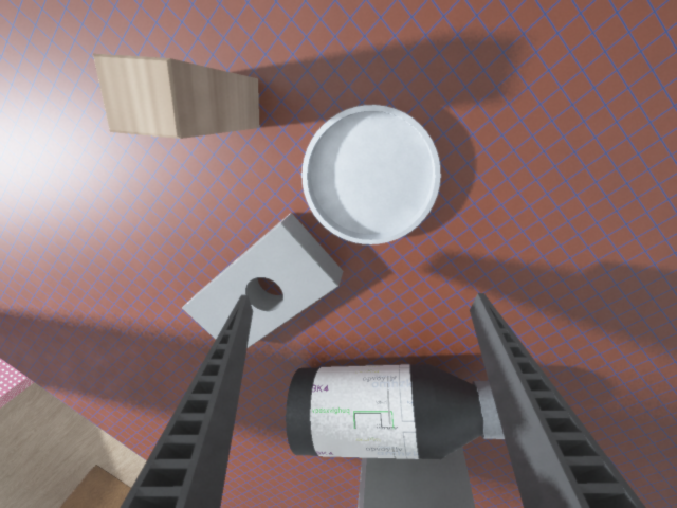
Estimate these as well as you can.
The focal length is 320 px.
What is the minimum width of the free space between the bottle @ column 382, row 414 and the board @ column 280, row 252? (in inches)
approximately 1.2 inches
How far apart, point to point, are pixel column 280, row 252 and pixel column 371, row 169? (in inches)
approximately 2.5 inches
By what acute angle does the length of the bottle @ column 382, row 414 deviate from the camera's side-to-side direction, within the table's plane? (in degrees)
approximately 10 deg
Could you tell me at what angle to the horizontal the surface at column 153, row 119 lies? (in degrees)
approximately 0 deg
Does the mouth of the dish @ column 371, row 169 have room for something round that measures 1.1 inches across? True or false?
true
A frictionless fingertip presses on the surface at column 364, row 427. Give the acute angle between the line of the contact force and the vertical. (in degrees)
approximately 29 deg
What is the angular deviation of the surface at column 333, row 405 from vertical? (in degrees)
approximately 37 deg
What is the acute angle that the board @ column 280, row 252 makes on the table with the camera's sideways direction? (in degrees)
approximately 41 deg
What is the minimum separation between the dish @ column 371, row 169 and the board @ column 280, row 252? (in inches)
approximately 0.5 inches
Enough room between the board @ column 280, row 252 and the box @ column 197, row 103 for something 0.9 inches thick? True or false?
true
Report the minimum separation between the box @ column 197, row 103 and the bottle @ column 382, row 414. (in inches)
approximately 5.7 inches
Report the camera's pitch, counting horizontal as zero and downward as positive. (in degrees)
approximately 64 deg
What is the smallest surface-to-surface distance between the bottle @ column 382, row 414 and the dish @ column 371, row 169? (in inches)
approximately 3.1 inches
